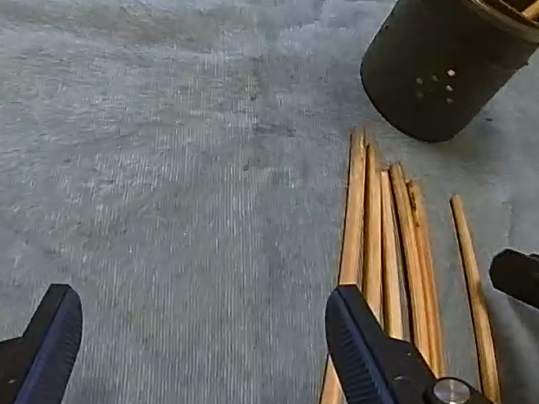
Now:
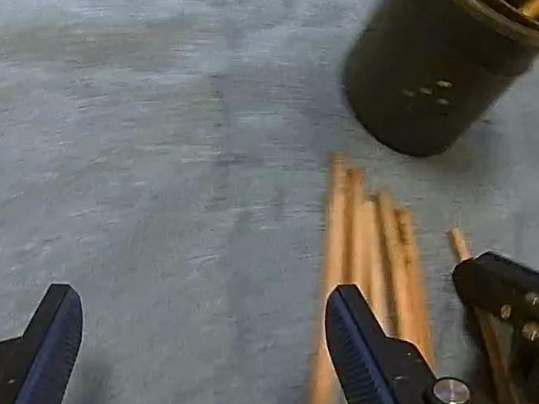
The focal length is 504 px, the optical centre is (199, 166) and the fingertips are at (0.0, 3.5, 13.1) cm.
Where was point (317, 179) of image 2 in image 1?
[339, 149]
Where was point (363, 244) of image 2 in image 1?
[379, 207]
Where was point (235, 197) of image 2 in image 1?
[270, 158]
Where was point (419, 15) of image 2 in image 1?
[430, 16]
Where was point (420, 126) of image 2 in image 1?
[429, 116]
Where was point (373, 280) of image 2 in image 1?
[387, 237]
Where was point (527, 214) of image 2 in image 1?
[524, 202]
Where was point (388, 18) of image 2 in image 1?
[403, 18]
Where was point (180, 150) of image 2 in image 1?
[223, 116]
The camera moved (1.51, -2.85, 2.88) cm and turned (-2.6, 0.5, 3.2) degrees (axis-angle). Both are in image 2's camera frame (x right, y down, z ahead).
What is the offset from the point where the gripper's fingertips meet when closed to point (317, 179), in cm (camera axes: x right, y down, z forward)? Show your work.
Match in image 1: (339, 149)
Lens distortion: small
Without the rotation = (339, 149) rotated by (2.6, -0.5, -3.2) degrees = (333, 118)
Parallax in y = 118 - 179 = -61 px
Pixels from centre = 118 - 166 = -48 px
Depth = (focal length · move down - pixels from centre · move ahead) / parallax = (504 · (-2.85) - (-48) · 2.88) / (-61) = (-1436.4 - (-138.24)) / (-61) = -1298.16 / (-61) = 21.3 cm
Right of the camera = (x - centre x) · depth / focal length = (317 - 199) · 21.3 / 504 = 5.0 cm
Down from the camera = (y - centre y) · depth / focal length = (179 - 166) · 21.3 / 504 = 0.5 cm
Offset = (right, down, depth) - fingertips = (5.0, 0.5, 21.3) - (0.0, 3.5, 13.1) = (5.0, -3.0, 8.2) cm
Would the fingertips close on that exact spot? no
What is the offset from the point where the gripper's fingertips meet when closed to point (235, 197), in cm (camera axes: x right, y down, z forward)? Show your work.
Match in image 1: (270, 158)
Lens distortion: small
Without the rotation = (270, 158) rotated by (2.6, -0.5, -3.2) degrees = (264, 131)
Parallax in y = 131 - 197 = -66 px
Pixels from centre = 131 - 166 = -35 px
Depth = (focal length · move down - pixels from centre · move ahead) / parallax = (504 · (-2.85) - (-35) · 2.88) / (-66) = (-1436.4 - (-100.8)) / (-66) = -1335.6 / (-66) = 20.2 cm
Right of the camera = (x - centre x) · depth / focal length = (235 - 199) · 20.2 / 504 = 1.4 cm
Down from the camera = (y - centre y) · depth / focal length = (197 - 166) · 20.2 / 504 = 1.2 cm
Offset = (right, down, depth) - fingertips = (1.4, 1.2, 20.2) - (0.0, 3.5, 13.1) = (1.4, -2.3, 7.1) cm
Would the fingertips close on that exact spot? no
